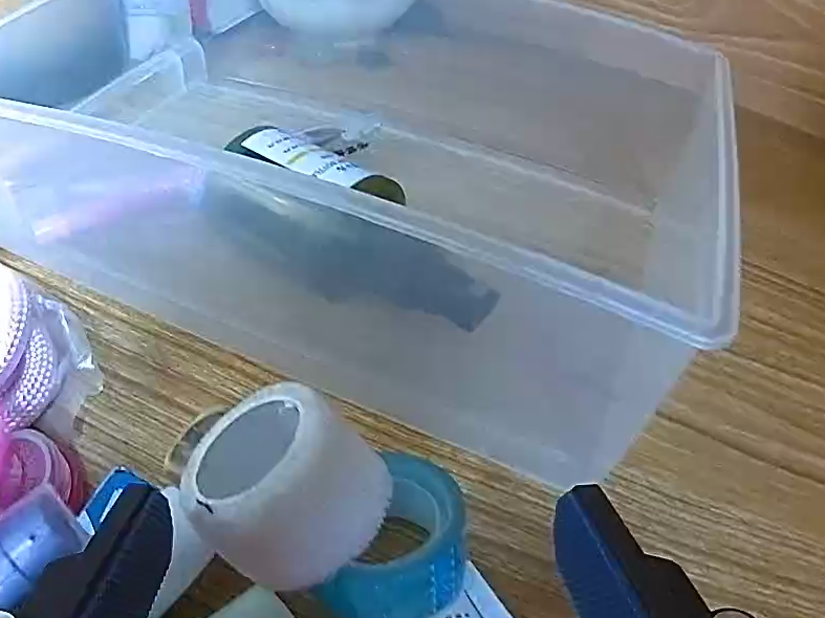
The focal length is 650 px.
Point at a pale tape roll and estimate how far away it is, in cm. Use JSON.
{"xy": [286, 491], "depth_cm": 11.5}
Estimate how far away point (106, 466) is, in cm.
16.9
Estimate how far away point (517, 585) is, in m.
0.149
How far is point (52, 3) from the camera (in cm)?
21.8
